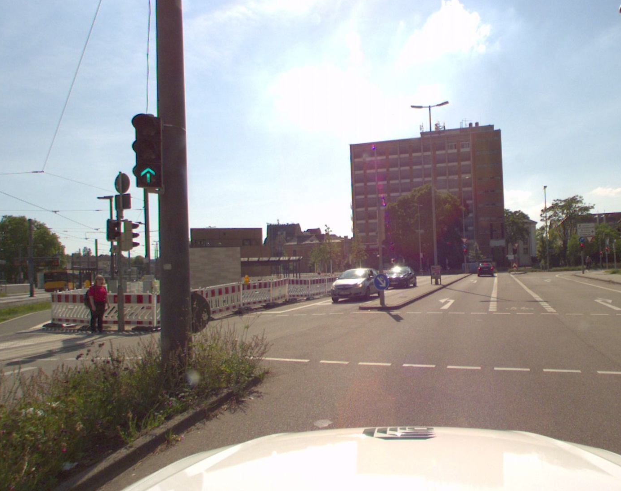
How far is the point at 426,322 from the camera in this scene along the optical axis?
441 inches

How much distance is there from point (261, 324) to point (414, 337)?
5.46 m

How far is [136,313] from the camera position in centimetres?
1896

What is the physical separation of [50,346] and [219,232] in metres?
50.4

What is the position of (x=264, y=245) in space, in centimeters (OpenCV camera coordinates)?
(-496, 14, 5319)

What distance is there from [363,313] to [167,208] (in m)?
9.11

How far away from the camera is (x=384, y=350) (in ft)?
24.9

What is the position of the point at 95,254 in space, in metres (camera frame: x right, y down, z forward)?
(-28.85, 1.38, 67.24)

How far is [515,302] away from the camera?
50.3ft

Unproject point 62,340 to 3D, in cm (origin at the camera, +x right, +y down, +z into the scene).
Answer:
(-612, 243, 1241)

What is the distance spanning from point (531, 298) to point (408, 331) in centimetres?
986

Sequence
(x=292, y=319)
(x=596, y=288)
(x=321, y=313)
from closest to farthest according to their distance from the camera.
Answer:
1. (x=292, y=319)
2. (x=321, y=313)
3. (x=596, y=288)

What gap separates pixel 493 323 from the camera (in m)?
10.2

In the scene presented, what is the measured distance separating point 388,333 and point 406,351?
212 centimetres

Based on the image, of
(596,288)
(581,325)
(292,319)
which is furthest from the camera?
(596,288)

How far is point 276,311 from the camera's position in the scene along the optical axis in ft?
55.6

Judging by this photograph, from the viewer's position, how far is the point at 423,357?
6.90m

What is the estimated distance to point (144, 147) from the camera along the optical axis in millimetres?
5408

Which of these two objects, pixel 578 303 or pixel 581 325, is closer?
pixel 581 325

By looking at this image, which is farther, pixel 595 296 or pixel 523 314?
pixel 595 296

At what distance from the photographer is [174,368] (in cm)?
509

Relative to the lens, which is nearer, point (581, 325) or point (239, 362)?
point (239, 362)

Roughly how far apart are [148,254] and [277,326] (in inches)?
744
